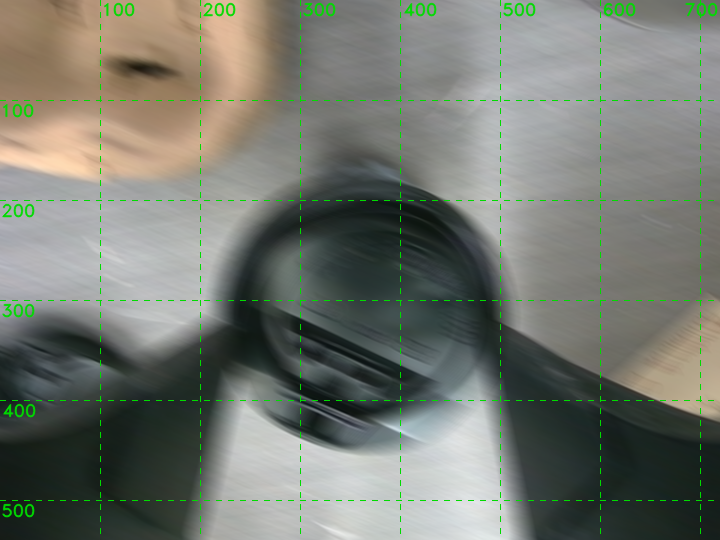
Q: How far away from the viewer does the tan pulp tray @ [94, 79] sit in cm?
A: 17.0 centimeters, roughly.
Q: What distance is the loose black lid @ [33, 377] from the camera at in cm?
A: The loose black lid @ [33, 377] sits about 27.5 centimeters away.
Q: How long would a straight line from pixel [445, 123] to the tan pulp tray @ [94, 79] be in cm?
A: Straight line: 13.8 centimeters.
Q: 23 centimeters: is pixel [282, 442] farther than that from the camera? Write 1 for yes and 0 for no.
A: 1
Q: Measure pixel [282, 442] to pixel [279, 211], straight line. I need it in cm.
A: Close to 21.0 centimeters.
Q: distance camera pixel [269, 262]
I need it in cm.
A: It's roughly 13.2 centimeters from the lens.
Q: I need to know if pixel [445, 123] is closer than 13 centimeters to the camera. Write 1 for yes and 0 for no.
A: 0
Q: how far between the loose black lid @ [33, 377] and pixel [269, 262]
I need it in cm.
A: Roughly 22.3 centimeters in a straight line.
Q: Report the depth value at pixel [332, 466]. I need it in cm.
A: It's roughly 31.1 centimeters from the lens.
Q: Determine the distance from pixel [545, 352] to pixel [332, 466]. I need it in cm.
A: It's about 23.3 centimeters.
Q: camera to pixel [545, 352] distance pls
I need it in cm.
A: Roughly 11.3 centimeters from the viewpoint.
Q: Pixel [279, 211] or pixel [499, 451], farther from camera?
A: pixel [499, 451]
